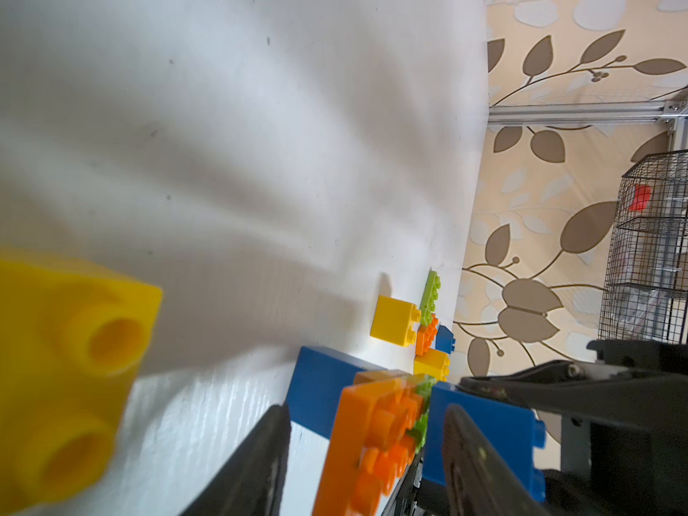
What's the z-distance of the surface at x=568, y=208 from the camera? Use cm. 67
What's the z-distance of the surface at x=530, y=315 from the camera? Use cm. 69
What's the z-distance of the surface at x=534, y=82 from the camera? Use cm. 62
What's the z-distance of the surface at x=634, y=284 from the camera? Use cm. 50
